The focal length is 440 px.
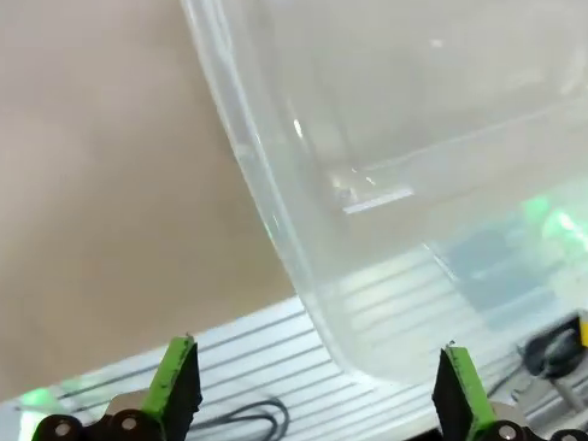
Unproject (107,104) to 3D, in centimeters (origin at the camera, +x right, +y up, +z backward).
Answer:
(-8.7, 5.6, -18.9)

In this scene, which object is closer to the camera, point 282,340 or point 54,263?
point 54,263

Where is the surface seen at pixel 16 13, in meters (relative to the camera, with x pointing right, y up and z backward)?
(-0.127, 0.098, -0.157)

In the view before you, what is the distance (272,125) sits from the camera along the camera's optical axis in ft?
0.691

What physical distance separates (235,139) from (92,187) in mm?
77

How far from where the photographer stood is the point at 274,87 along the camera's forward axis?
20.2 centimetres

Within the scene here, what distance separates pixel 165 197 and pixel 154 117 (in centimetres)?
4.2

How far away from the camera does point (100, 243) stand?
0.220m

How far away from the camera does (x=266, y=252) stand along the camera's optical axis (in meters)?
0.244

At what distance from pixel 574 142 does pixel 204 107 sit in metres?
0.236

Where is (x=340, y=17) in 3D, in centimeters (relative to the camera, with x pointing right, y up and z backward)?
(2.2, 9.7, -19.2)

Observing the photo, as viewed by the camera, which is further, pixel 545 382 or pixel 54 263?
pixel 545 382

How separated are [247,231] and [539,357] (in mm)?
575

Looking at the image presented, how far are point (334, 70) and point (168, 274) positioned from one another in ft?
0.462

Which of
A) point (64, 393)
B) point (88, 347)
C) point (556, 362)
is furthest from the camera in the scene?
point (556, 362)

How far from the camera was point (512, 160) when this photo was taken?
24.8cm

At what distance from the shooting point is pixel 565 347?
1.900 ft

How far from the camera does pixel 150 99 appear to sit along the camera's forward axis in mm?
192

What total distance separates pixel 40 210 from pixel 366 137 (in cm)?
17.6

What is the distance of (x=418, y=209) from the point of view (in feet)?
0.824

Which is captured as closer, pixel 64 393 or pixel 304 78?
pixel 304 78

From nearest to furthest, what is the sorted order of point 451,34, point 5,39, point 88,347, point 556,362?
1. point 5,39
2. point 451,34
3. point 88,347
4. point 556,362

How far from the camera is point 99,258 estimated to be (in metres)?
0.224
